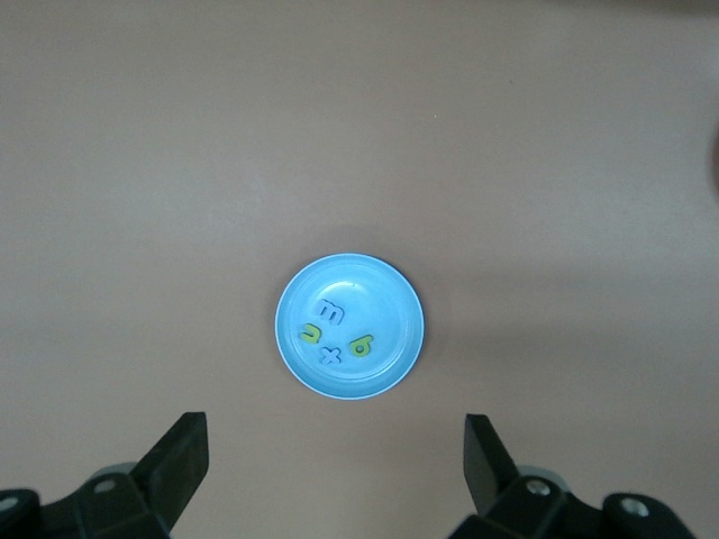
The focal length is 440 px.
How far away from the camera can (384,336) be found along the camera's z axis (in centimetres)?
60.7

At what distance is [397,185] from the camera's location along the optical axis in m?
0.59

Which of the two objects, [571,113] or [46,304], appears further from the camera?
[46,304]

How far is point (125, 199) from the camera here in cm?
60.5

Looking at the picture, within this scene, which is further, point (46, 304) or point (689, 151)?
point (46, 304)

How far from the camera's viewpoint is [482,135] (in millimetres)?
585

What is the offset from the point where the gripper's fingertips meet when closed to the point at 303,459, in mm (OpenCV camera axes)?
(-76, 207, 466)

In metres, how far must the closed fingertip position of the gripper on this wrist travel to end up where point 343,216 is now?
0.46

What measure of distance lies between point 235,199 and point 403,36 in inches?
12.42

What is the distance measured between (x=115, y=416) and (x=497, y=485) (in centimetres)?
67.1

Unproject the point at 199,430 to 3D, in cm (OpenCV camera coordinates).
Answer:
(-5.4, 5.2, 14.3)

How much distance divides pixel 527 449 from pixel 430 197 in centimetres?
38.4

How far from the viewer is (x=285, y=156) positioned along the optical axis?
1.950ft

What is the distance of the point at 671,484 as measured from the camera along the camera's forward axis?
2.024 ft

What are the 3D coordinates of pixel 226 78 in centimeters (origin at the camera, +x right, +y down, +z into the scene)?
(-18.6, -26.7, 58.8)

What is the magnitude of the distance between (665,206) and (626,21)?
0.817 feet

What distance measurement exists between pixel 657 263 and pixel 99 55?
816 millimetres

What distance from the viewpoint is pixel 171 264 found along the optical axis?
61.1 cm

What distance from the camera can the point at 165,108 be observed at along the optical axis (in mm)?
593

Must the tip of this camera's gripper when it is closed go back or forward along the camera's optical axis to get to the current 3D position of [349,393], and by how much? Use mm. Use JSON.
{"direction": "forward", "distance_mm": 434}

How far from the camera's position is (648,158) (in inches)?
22.88

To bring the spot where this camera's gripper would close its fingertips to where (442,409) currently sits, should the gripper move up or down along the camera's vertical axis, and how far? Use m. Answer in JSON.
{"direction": "down", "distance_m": 0.130}

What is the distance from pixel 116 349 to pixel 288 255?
0.29m

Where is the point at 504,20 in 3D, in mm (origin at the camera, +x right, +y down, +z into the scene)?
(188, -336, 572)
